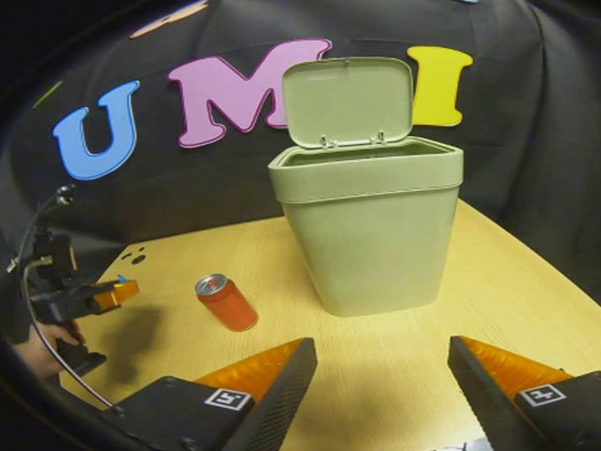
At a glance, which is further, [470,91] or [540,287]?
[470,91]

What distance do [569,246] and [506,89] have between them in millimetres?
621

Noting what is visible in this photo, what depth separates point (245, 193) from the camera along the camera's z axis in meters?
0.764

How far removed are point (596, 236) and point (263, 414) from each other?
0.960 meters

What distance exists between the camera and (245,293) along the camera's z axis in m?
0.528

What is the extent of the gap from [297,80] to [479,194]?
74.0 cm

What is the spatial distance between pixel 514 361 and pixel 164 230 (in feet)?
3.296

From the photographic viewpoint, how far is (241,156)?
66.2cm

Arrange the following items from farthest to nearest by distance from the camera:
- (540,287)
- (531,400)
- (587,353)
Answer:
(540,287) → (587,353) → (531,400)

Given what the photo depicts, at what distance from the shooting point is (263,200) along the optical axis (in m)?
0.790

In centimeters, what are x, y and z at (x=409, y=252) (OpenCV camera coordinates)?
(13.5, 3.7, 30.8)

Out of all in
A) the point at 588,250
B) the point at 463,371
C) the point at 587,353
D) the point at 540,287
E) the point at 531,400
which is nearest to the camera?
the point at 531,400

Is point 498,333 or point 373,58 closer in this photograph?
point 498,333

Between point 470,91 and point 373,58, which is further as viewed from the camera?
point 470,91

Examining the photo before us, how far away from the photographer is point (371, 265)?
1.067ft

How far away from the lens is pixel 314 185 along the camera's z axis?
26.2 centimetres

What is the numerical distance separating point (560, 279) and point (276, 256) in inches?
24.91

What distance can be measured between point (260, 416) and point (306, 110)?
1.436 feet

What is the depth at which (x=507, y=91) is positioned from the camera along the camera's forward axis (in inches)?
18.97

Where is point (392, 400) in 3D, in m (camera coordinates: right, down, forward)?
(0.094, 0.239, 0.241)

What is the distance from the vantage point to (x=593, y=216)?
421 millimetres

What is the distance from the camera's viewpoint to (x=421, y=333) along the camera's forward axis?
32.6cm

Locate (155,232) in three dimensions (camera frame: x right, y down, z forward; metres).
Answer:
(-0.550, 0.016, 0.886)
